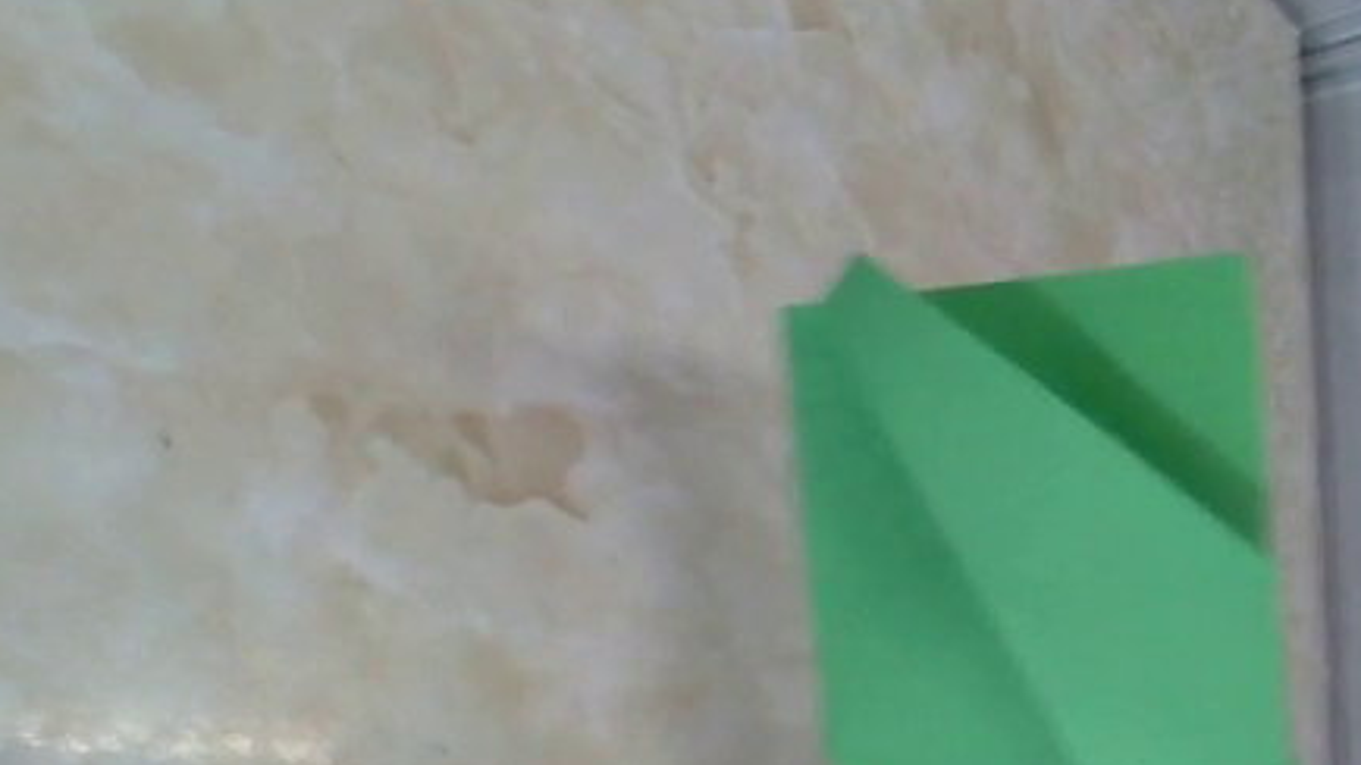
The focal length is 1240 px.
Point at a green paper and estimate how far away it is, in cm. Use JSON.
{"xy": [1030, 456], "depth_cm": 22.8}
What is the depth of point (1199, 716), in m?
0.222
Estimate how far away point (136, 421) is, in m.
0.227
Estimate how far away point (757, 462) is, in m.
0.355
